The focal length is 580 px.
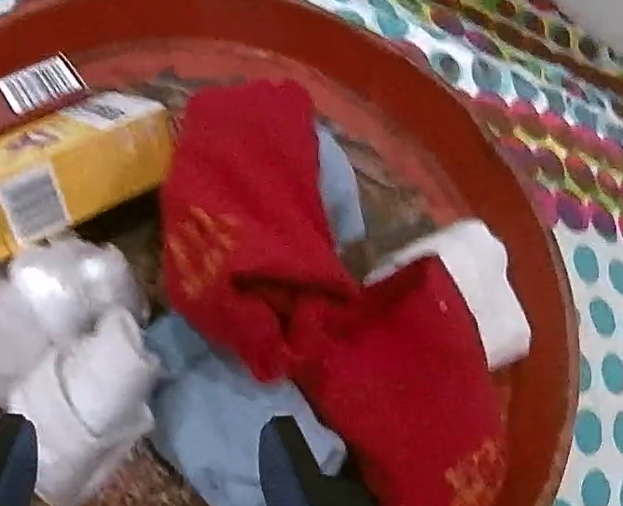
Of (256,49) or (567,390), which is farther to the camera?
(256,49)

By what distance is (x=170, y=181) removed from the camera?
17.6 cm

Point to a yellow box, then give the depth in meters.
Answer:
(54, 181), 0.185 meters

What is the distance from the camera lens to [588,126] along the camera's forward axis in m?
0.40

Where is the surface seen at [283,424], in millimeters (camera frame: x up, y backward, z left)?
(-35, -114, 5)

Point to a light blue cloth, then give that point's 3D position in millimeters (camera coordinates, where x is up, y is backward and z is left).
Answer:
[213, 424], at (-56, -178, 30)

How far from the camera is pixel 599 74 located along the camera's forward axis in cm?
44.9

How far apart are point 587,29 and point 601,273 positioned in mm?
252

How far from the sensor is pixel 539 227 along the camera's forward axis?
273 mm

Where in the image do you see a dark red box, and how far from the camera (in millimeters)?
(7, 97), 213 millimeters

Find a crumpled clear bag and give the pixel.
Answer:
[35, 293]

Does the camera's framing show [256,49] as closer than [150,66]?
No

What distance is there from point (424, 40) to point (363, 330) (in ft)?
0.79

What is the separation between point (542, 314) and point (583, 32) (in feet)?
1.06

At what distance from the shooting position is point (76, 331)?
0.17 meters

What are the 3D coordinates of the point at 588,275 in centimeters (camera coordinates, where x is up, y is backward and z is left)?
(-1.2, -32.7, -17.5)

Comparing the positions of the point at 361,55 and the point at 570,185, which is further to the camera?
the point at 570,185

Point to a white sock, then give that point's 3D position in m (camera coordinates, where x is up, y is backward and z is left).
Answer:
[91,414], at (-0.048, -0.152, 0.062)

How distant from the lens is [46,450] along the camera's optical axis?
151 mm

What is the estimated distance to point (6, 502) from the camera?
81mm

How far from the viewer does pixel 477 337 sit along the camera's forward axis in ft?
0.63

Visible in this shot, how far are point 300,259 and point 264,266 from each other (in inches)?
0.49
